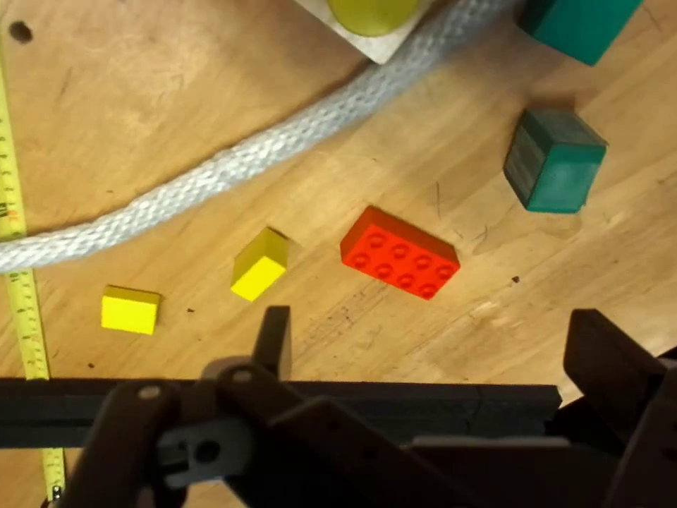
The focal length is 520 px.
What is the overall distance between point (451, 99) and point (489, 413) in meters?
0.255

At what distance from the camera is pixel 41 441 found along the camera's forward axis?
385 millimetres

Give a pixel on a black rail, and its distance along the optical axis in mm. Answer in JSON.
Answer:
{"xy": [415, 409], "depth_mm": 395}

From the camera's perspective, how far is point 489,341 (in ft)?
1.227

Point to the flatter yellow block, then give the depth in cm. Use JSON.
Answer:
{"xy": [130, 310], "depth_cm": 32.2}

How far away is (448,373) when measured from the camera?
39.3 centimetres

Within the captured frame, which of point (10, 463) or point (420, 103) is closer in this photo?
point (420, 103)

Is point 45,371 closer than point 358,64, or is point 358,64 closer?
point 358,64

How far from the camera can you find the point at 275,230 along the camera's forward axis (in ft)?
0.995

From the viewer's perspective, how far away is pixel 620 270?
337 mm

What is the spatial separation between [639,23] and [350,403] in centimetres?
29.3

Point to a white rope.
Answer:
(218, 170)

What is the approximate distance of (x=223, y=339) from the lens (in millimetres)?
358

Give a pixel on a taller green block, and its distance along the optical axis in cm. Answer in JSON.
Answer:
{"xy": [556, 162], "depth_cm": 23.9}

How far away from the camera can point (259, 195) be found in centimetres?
28.8

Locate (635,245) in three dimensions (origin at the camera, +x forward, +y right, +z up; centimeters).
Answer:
(32.4, 18.5, 0.5)

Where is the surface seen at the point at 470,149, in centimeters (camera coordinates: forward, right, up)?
(27.8, 7.0, 5.6)

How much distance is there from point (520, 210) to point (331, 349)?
6.30 inches

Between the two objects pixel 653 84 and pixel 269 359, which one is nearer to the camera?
pixel 269 359

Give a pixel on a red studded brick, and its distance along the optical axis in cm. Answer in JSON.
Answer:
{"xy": [401, 252], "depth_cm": 29.3}

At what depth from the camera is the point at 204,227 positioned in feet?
0.981

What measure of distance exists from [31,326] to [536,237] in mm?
328
